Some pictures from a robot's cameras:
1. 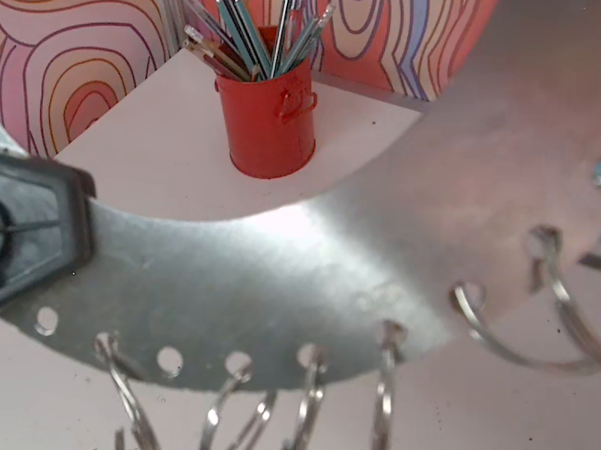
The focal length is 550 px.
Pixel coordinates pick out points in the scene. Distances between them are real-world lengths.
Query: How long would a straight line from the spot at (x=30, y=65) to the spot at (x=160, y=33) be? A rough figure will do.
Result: roughly 23 cm
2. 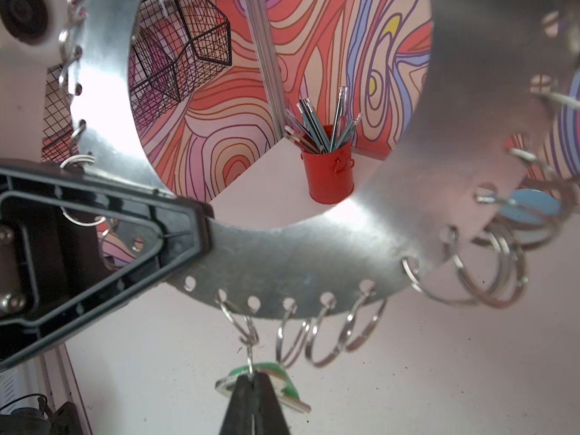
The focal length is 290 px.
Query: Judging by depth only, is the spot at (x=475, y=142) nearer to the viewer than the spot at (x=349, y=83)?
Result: yes
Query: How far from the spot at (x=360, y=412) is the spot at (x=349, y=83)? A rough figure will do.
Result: roughly 58 cm
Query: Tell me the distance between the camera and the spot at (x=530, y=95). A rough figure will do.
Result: roughly 7 cm
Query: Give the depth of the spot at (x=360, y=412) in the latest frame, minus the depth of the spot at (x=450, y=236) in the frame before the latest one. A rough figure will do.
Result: 27 cm
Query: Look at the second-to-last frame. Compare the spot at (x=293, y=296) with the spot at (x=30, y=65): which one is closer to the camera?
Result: the spot at (x=293, y=296)
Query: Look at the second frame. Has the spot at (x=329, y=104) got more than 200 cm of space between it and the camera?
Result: no
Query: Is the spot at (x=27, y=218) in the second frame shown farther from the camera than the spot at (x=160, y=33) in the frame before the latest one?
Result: no
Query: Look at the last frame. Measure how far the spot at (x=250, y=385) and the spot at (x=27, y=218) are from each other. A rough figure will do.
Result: roughly 9 cm
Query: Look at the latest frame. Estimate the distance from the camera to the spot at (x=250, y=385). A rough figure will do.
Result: roughly 8 cm
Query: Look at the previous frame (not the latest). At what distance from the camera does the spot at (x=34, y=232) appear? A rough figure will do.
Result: roughly 8 cm
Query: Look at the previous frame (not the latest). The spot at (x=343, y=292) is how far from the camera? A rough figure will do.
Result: roughly 9 cm
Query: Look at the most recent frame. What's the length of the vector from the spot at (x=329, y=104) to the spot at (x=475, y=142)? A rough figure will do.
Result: roughly 69 cm
